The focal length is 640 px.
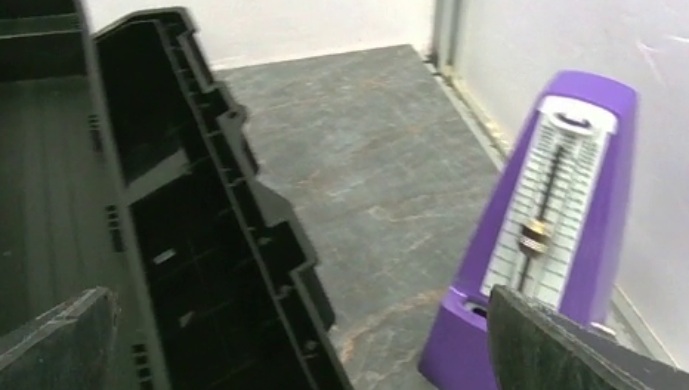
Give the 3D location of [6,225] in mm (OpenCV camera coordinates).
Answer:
(-137, 12, 249)

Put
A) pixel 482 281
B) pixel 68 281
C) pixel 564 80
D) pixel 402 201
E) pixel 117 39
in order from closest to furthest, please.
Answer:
pixel 68 281
pixel 564 80
pixel 482 281
pixel 117 39
pixel 402 201

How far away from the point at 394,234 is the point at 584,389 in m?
0.413

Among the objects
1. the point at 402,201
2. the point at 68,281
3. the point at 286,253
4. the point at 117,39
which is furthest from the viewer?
the point at 402,201

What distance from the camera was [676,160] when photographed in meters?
0.438

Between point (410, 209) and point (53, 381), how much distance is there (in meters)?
0.439

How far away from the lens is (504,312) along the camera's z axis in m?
0.138

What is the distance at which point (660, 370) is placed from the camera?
0.316ft

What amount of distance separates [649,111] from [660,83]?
0.022 metres

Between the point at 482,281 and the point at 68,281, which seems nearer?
the point at 68,281

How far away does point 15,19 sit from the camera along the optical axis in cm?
37.6

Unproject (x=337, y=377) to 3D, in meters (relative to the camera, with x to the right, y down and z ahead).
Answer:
(-0.002, 0.061, 0.210)

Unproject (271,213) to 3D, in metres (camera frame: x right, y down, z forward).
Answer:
(-0.032, 0.008, 0.271)

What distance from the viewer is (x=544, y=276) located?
1.079 feet

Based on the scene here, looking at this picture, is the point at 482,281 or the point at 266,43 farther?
the point at 266,43

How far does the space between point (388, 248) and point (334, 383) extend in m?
0.293

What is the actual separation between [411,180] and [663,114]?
200mm

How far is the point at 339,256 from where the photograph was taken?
1.617 ft

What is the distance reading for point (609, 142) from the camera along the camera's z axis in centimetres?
29.2

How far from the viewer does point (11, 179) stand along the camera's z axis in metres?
0.269

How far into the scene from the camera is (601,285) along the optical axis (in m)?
0.341

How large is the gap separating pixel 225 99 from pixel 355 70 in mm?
395

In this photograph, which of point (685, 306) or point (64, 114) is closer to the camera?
point (64, 114)
